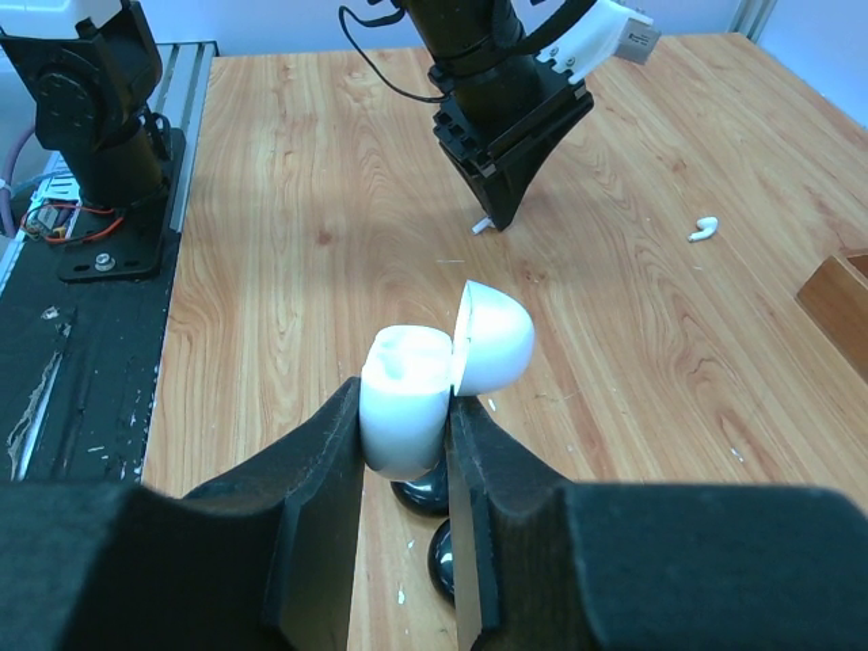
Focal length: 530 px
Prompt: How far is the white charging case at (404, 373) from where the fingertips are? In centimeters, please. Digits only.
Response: 3.0

